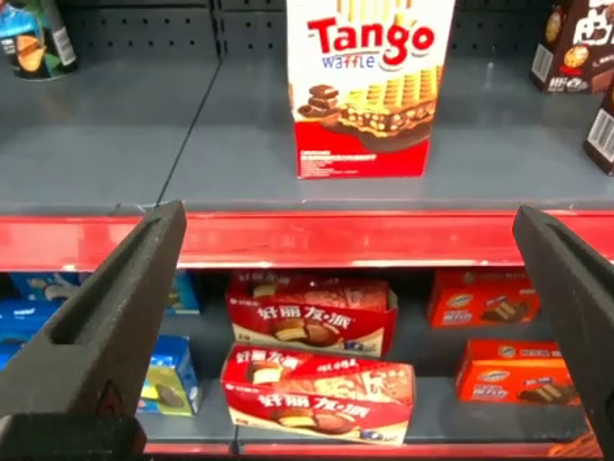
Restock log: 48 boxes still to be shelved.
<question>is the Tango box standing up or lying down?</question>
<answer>standing upright</answer>
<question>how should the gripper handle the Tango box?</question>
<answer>Grip it gently by its two sides so the carton doesn't get crushed.</answer>
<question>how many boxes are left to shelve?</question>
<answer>There are 48 boxes left to shelve.</answer>
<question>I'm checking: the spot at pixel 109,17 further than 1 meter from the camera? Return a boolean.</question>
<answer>False</answer>
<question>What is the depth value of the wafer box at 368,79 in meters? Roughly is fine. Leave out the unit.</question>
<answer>0.28</answer>
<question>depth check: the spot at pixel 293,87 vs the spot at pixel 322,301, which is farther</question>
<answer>spot at pixel 322,301</answer>
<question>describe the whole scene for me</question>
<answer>Two dark grey store shelves with red front edges hold packaged snacks, seen between the two gripper fingers. The upper shelf has a Tango box in the middle, a can at the far left and dark brown boxes at the right. The lower shelf has blue boxes on the left, red boxes with Chinese text in the middle and orange-red boxes on the right.</answer>
